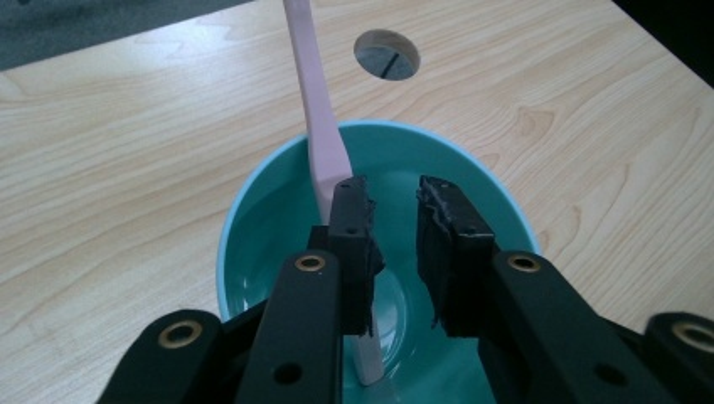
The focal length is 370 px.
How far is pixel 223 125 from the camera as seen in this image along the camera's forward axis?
0.725 feet

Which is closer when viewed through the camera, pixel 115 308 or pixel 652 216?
pixel 115 308

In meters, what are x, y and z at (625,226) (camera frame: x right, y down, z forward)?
(0.180, 0.016, 0.244)

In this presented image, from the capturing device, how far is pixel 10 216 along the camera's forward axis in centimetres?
17.7

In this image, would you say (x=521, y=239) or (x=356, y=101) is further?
(x=356, y=101)

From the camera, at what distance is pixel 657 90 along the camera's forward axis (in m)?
0.314

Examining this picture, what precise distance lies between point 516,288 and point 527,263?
0.011 metres

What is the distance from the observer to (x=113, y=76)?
0.728 feet

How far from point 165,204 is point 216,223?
1.13 inches

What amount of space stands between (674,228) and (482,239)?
0.262 metres

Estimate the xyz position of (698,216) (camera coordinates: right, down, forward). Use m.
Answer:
(0.244, 0.010, 0.260)

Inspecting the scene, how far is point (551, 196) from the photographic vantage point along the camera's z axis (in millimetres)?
243

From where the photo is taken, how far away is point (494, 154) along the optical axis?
0.250 m

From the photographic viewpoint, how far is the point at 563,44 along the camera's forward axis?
318mm

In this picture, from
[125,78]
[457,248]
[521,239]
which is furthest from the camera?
[125,78]

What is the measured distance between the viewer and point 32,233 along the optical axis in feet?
0.574

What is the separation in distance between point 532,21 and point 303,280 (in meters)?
0.355
